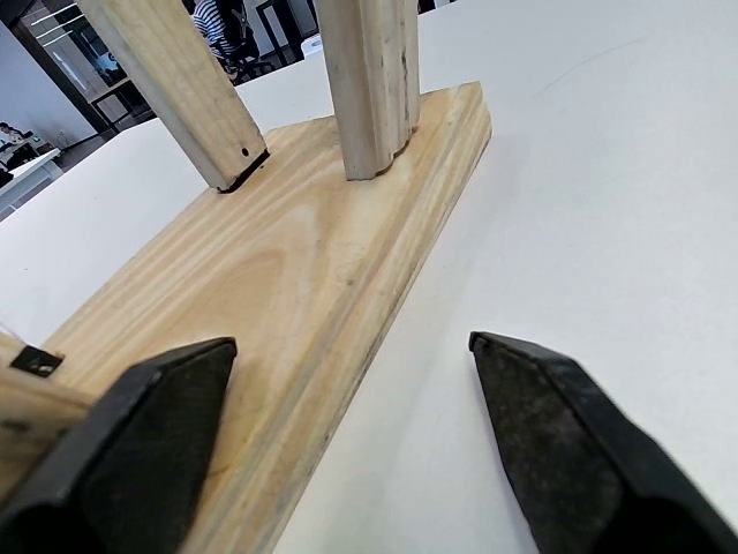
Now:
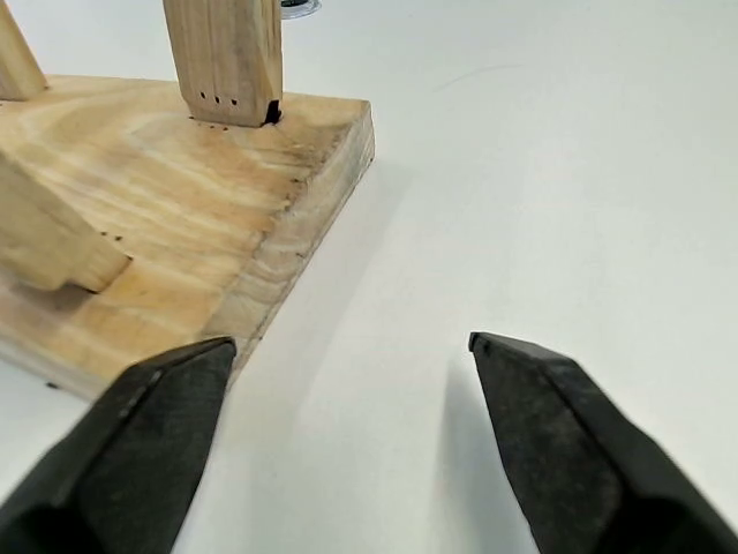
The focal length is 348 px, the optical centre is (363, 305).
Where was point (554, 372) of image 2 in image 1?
on the gripper
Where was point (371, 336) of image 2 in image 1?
hidden
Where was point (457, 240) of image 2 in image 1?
[607, 248]
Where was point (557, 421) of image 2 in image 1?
on the gripper
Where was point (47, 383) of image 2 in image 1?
hidden
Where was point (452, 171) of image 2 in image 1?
[579, 167]
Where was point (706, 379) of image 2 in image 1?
out of view
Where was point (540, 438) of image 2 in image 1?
on the gripper
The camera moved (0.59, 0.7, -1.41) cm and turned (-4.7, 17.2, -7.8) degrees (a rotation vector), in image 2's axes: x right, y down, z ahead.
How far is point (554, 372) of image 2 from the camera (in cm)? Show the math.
Match in image 1: it moves with the camera, so can't triangulate
Estimated depth ≈ 6.7 cm
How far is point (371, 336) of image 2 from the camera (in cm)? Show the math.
Match in image 1: hidden, so can't triangulate
Estimated depth ≈ 12.4 cm
